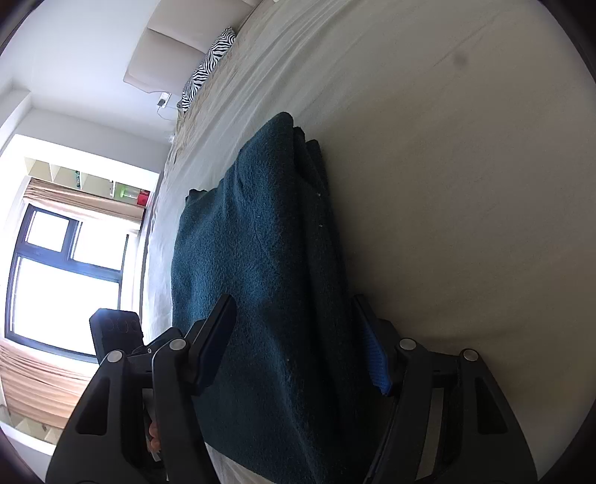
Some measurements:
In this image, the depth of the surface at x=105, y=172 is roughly 1642 millimeters.
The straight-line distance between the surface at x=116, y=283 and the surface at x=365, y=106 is 2834 millimeters.
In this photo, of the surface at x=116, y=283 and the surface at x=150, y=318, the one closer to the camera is the surface at x=150, y=318.
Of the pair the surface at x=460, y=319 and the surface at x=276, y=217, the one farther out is the surface at x=276, y=217.
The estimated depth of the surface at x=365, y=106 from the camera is 158 millimeters.
